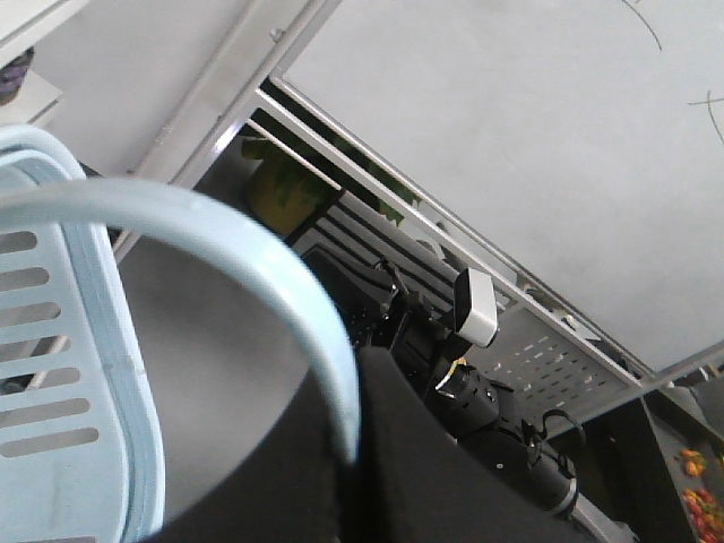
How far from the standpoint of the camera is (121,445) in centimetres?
26.8

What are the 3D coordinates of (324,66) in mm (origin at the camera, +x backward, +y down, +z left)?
(-902, -298, 42)

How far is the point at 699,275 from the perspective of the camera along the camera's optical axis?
98.6 cm

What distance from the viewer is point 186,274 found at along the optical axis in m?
1.601

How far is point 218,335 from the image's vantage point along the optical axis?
1.557 meters

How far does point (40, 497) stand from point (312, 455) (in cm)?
25.5

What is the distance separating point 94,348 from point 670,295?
1035 mm

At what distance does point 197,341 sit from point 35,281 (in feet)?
4.260

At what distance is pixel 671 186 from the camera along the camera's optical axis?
2.980 feet

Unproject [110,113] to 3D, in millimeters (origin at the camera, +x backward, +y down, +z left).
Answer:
(-1301, -319, 556)

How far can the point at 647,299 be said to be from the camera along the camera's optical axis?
40.70 inches

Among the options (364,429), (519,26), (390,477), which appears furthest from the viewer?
(519,26)

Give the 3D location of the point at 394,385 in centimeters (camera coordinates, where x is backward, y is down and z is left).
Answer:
(-9.9, 2.4, -0.8)

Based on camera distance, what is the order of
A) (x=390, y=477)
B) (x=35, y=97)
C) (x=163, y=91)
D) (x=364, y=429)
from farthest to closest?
(x=163, y=91) > (x=35, y=97) > (x=364, y=429) > (x=390, y=477)

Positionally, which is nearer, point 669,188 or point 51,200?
point 51,200

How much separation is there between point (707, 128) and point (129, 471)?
918mm

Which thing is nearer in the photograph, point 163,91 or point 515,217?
point 515,217

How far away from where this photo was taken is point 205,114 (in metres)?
1.275

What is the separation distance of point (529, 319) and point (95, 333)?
3.256 feet

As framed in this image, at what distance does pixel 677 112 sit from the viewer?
0.848 m

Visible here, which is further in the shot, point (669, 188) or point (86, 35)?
point (86, 35)

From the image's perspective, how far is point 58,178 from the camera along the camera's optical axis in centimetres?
22.3

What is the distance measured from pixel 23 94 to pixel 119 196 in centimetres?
111.6
